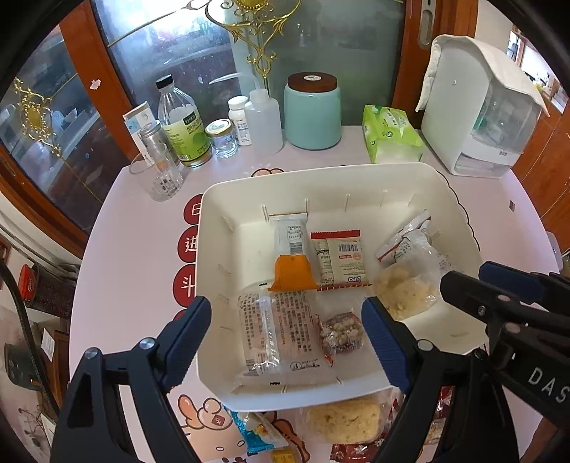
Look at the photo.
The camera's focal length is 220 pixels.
camera depth of the spot at pixel <204, 304> ... 0.101 metres
the spot at pixel <269, 321> depth ... 0.208 metres
the spot at pixel <236, 112> z distance from camera ... 0.344 metres
farther object (the spot at pixel <179, 147> | the spot at pixel <369, 98>) ... the spot at pixel <369, 98>
3D dist the spot at pixel <269, 321> to the spot at pixel <204, 304> ... 0.120 metres
point-to-point distance the spot at pixel <236, 112>–the spot at pixel <179, 147> ... 0.122 metres
measured depth of the spot at pixel <131, 89> ... 0.294 metres
